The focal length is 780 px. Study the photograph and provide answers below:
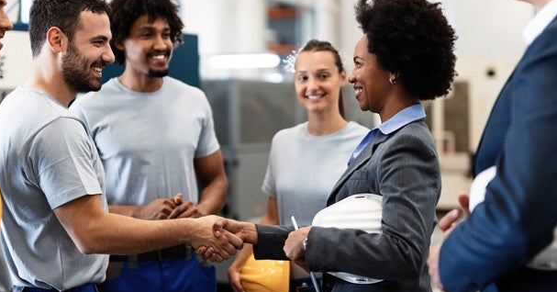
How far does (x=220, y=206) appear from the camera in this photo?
287cm

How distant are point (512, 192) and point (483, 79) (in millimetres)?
8086

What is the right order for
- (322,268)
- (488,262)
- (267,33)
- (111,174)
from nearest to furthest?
(488,262)
(322,268)
(111,174)
(267,33)

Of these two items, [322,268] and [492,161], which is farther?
[322,268]

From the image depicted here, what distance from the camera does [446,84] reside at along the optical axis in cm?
187

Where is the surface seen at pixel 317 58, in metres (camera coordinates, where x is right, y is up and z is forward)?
(0.14, 0.31, 2.79)

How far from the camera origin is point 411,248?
1.63 metres

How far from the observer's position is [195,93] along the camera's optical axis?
9.45ft

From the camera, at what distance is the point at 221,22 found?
940 centimetres

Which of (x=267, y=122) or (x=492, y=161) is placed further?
(x=267, y=122)

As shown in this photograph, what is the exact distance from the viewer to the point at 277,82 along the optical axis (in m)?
5.82

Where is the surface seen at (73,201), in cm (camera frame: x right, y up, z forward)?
(-50, -14, 190)

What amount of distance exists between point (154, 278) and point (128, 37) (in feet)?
2.87

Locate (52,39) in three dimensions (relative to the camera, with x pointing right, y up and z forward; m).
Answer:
(-0.62, 0.29, 2.12)

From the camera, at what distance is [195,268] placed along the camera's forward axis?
2.66m

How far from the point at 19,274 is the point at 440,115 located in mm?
7590

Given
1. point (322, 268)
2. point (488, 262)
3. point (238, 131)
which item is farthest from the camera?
point (238, 131)

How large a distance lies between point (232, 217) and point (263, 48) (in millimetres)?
5845

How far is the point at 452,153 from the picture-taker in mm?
9174

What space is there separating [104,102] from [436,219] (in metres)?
1.34

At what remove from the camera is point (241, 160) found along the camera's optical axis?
538cm

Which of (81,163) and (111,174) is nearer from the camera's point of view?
(81,163)

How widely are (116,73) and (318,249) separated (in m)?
1.94
